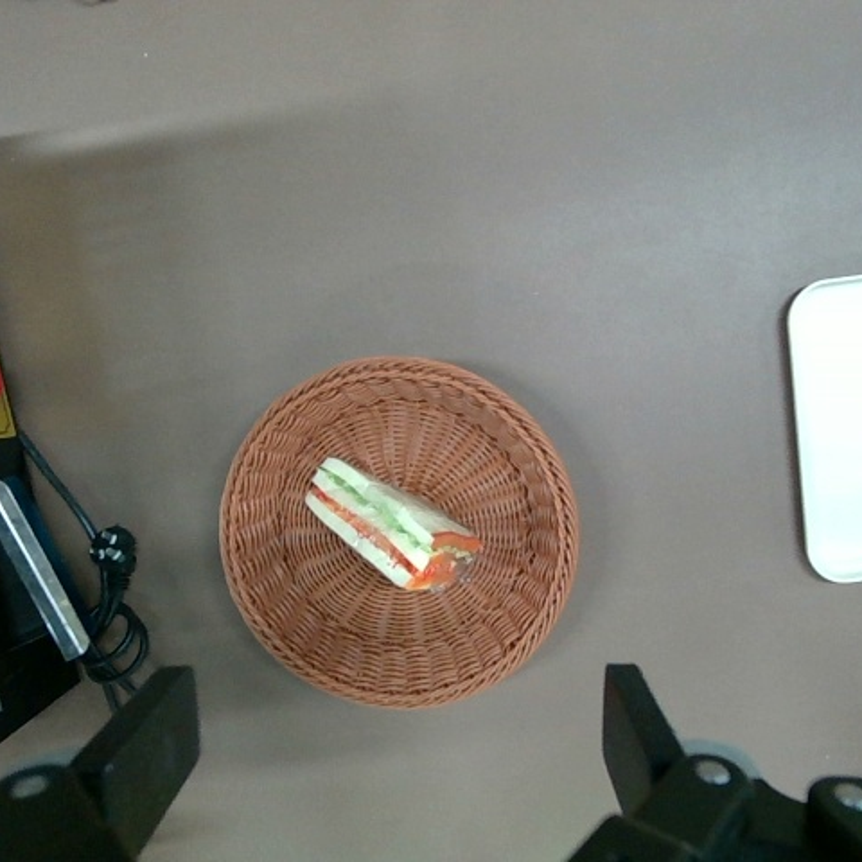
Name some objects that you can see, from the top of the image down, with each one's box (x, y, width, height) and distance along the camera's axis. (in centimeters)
brown wicker basket: [221, 357, 357, 351], 60.2 cm
wrapped sandwich: [305, 458, 176, 133], 52.5 cm

